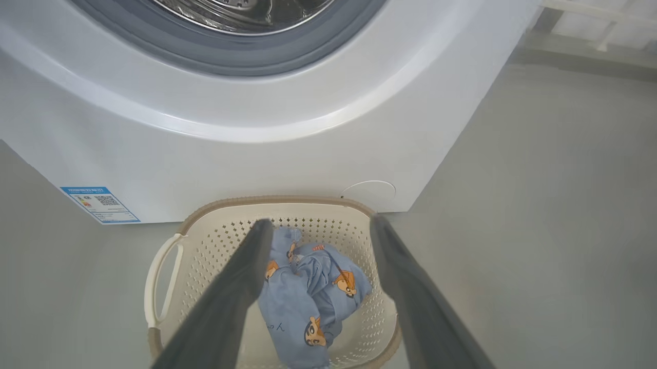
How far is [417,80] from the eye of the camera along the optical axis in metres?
0.28

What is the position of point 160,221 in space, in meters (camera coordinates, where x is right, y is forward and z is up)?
(-0.299, 0.444, -0.040)

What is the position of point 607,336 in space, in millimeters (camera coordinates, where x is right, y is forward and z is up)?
(515, 433, -254)

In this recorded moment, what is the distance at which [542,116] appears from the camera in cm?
84.3

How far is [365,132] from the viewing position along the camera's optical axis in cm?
33.3

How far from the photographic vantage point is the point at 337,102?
0.31 m

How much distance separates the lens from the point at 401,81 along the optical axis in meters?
0.28

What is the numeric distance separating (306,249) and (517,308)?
40.1cm

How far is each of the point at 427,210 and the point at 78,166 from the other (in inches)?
23.65

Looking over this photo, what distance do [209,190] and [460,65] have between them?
37.6cm

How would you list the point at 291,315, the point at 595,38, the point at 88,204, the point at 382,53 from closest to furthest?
the point at 382,53 → the point at 291,315 → the point at 88,204 → the point at 595,38

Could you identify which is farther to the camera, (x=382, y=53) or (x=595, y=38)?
(x=595, y=38)

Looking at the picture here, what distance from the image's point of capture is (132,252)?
0.43 meters

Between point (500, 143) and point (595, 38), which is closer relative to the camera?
point (500, 143)

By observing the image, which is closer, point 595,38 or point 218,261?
point 218,261

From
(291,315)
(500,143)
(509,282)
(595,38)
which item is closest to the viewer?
(291,315)

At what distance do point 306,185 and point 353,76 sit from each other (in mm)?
181

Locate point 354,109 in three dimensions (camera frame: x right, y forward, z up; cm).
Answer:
(3.2, 30.8, 10.9)

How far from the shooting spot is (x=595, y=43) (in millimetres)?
1157

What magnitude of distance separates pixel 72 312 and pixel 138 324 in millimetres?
111

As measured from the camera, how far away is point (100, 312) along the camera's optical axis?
376 millimetres

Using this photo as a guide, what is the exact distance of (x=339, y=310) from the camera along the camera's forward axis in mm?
328

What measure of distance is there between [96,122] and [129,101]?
0.144 feet
